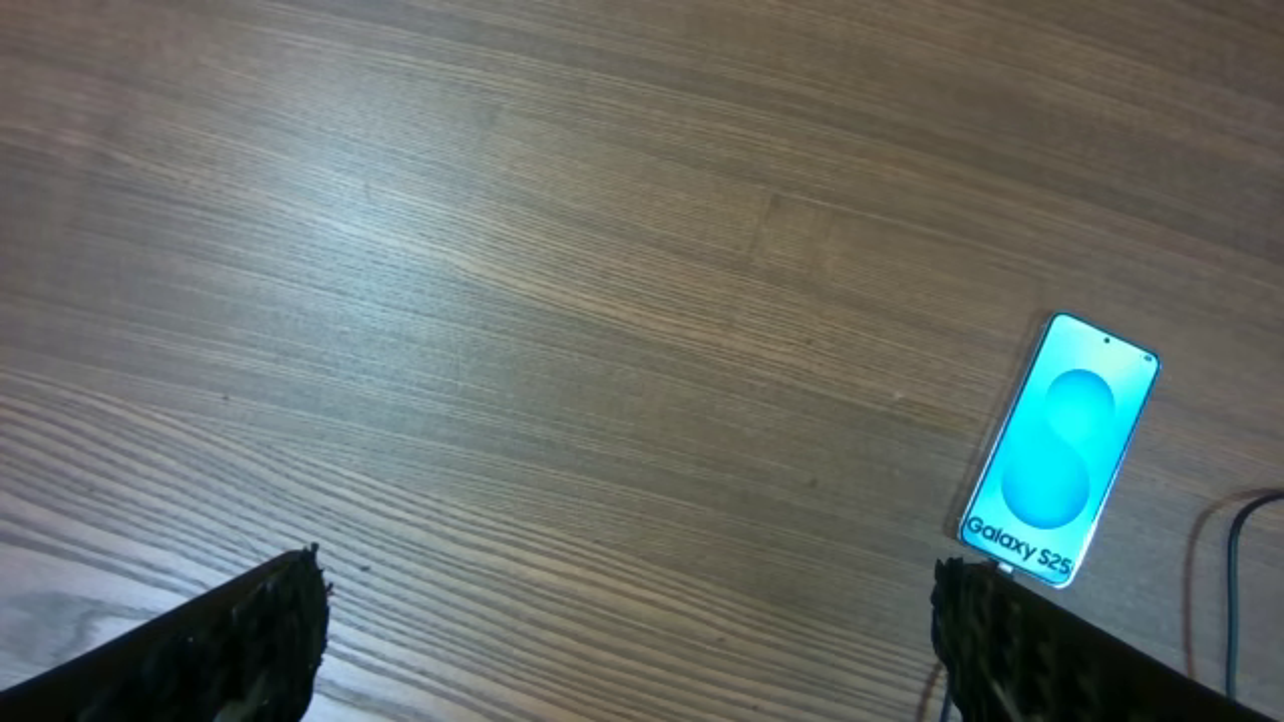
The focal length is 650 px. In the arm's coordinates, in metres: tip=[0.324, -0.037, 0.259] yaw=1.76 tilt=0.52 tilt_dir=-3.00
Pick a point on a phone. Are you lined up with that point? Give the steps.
Phone: at (1064, 438)
Going straight down, the gripper lands at: (628, 454)
Offset right in the image ≈ 0.251 m
Offset up in the image ≈ 0.011 m
Image right, in the arm's axes = (cos(yaw), sin(yaw)) = (cos(1.76), sin(1.76)) = (-0.188, 0.982)
Image up, in the arm's axes = (-sin(yaw), cos(yaw)) = (-0.982, -0.188)
Move = offset right × image right + offset up × image up = 0.251 × (-0.188, 0.982) + 0.011 × (-0.982, -0.188) = (-0.058, 0.244) m
New position = tip + move = (0.324, -0.037) + (-0.058, 0.244) = (0.266, 0.207) m
Distance to move = √((-0.058)² + 0.244²) = 0.251 m
Lined up (within 0.02 m)? 0.251 ≥ 0.02, so no
